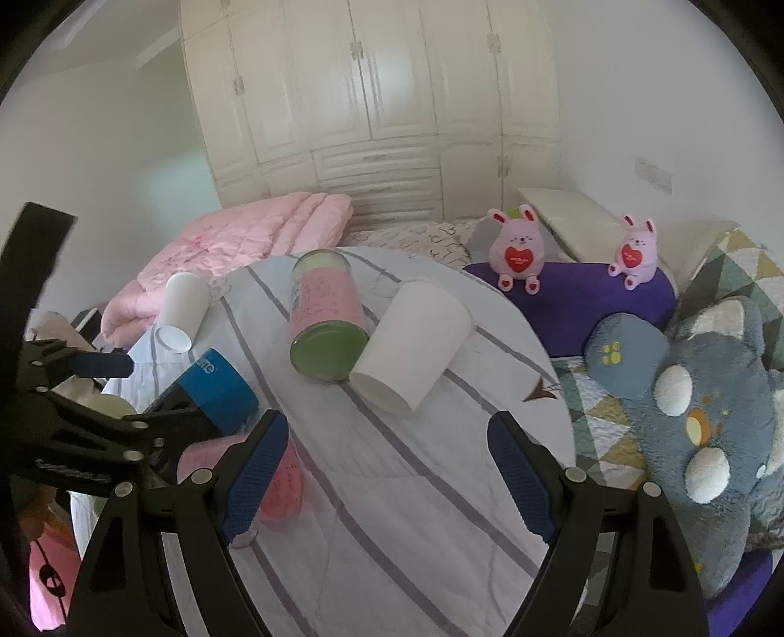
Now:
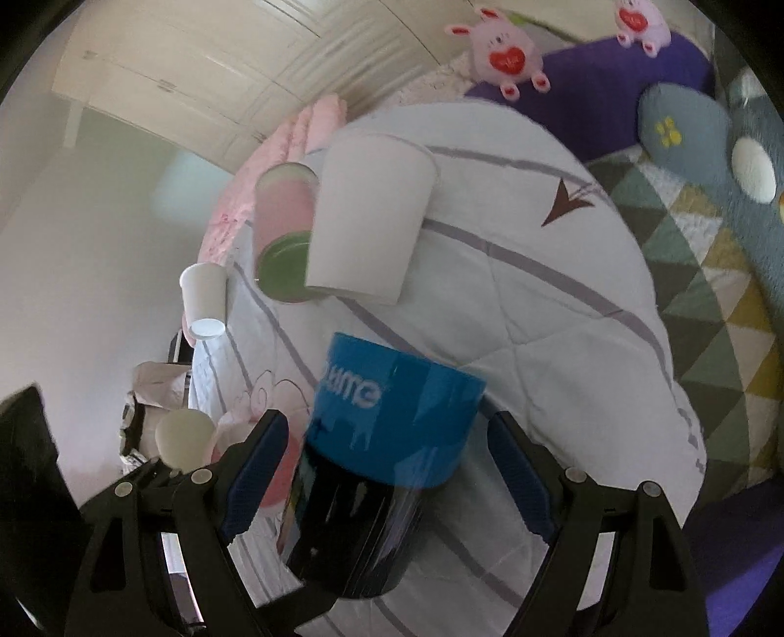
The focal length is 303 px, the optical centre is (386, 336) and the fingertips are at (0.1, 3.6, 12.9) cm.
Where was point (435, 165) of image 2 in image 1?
[470, 332]
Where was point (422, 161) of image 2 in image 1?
[469, 327]
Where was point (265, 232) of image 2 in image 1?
[318, 308]
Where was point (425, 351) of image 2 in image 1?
[423, 458]
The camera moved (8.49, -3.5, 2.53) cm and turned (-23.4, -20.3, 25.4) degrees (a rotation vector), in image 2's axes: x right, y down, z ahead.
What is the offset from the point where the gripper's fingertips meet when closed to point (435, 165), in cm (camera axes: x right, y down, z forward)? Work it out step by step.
In image 1: (470, 332)
Lens distortion: large, but it mostly cancels out here
Without the rotation = (470, 332) rotated by (23.4, 20.3, -25.4) degrees = (577, 109)
Parallax in x = 577 - 435 = 142 px
Pixels from centre = 577 - 386 = 191 px
Depth = (focal length * move right - pixels from centre * move ahead) / parallax = (303 * 8.49 - 191 * 2.53) / 142 = (2572.47 - 483.23) / 142 = 2089.24 / 142 = 14.7 cm
Right of the camera: about 2.7 cm
Down from the camera: about -9.5 cm
From the fingertips = (right, down, depth) - fingertips = (2.7, -9.5, 14.7) - (0.1, 3.6, 12.9) = (2.6, -13.1, 1.8) cm
Between the fingers? no
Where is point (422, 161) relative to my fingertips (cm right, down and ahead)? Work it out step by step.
In image 1: (469, 327)
Lens distortion: large, but it mostly cancels out here
Without the rotation = (469, 327) rotated by (23.4, 20.3, -25.4) degrees = (574, 102)
Parallax in x = 574 - 422 = 152 px
Pixels from centre = 574 - 386 = 188 px
Depth = (focal length * move right - pixels from centre * move ahead) / parallax = (303 * 8.49 - 188 * 2.53) / 152 = (2572.47 - 475.64) / 152 = 2096.83 / 152 = 13.8 cm
Right of the camera: about 1.9 cm
Down from the camera: about -9.1 cm
From the fingertips = (right, down, depth) - fingertips = (1.9, -9.1, 13.8) - (0.1, 3.6, 12.9) = (1.8, -12.7, 0.9) cm
Between the fingers? no
